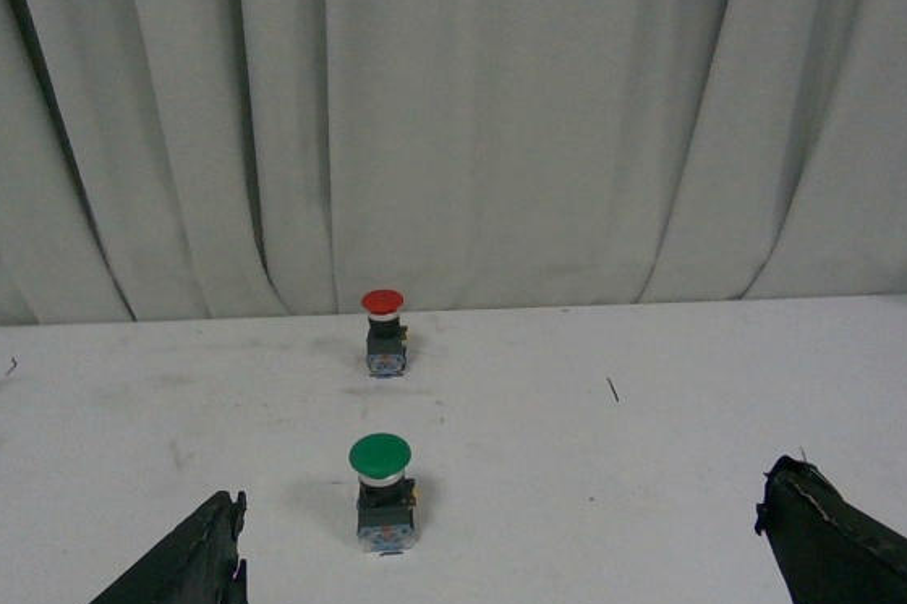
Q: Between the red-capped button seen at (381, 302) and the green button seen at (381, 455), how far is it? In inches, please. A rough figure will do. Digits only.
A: 8
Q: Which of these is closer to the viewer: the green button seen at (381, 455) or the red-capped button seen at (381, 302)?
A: green button
